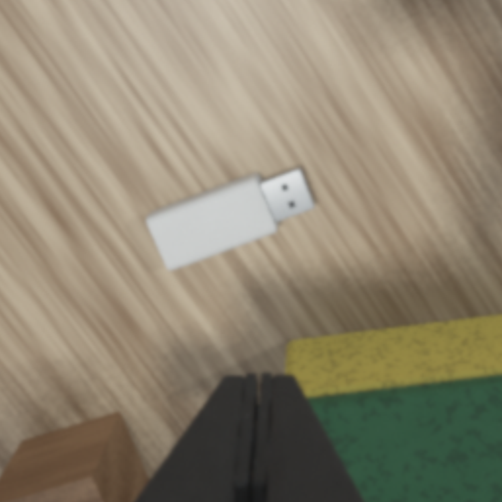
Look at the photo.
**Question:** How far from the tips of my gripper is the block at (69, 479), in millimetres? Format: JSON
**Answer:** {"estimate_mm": 77}

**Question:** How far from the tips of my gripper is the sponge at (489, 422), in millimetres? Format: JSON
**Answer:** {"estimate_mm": 64}

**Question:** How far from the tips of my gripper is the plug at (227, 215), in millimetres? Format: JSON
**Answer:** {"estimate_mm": 61}

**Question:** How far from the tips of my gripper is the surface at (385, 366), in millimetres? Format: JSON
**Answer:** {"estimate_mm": 52}

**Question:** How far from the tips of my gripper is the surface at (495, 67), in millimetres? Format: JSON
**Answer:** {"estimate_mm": 110}

